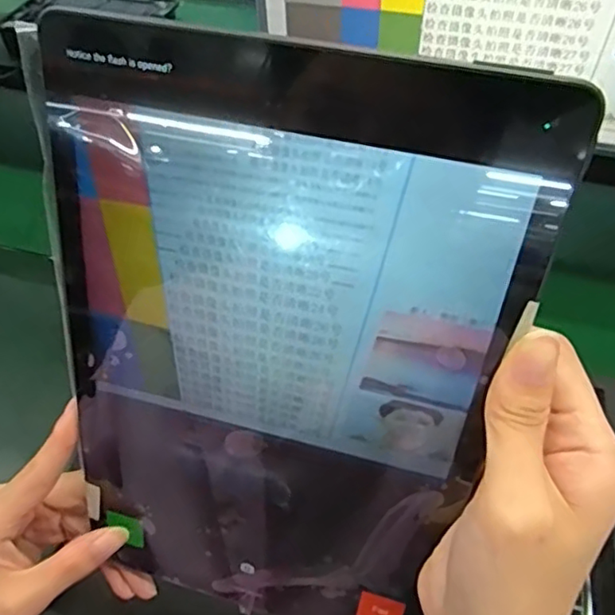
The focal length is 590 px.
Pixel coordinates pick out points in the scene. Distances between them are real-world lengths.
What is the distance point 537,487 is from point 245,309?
0.362 feet

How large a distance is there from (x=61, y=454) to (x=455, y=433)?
172 mm

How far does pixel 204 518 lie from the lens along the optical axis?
0.456m

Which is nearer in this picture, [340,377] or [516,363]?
[516,363]

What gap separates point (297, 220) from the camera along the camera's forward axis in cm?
19.0

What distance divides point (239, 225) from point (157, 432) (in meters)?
0.339

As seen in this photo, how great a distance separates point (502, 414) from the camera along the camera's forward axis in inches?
7.37

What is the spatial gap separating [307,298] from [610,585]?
1.219ft

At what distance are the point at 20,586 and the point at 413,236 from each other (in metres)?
0.239

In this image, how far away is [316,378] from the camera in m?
0.215

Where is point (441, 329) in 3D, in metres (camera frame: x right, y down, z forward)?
(0.044, 0.008, 0.194)

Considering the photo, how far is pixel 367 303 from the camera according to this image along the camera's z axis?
7.73 inches

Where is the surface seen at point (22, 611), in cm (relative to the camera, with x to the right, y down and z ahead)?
(-13.3, 14.2, 26.9)

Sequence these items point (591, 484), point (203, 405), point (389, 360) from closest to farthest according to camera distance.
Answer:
point (591, 484) < point (389, 360) < point (203, 405)

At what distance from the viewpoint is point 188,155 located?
18.9 centimetres

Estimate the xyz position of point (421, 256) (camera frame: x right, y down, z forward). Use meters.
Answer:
(0.035, -0.015, 0.185)

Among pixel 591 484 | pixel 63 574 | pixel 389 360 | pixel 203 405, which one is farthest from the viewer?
pixel 63 574

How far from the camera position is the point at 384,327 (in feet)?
0.652

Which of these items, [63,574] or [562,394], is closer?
[562,394]

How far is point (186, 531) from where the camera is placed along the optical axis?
453 millimetres

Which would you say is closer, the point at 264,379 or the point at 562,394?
the point at 562,394

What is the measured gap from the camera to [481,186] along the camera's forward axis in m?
0.171

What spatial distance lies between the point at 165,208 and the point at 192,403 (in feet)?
0.265
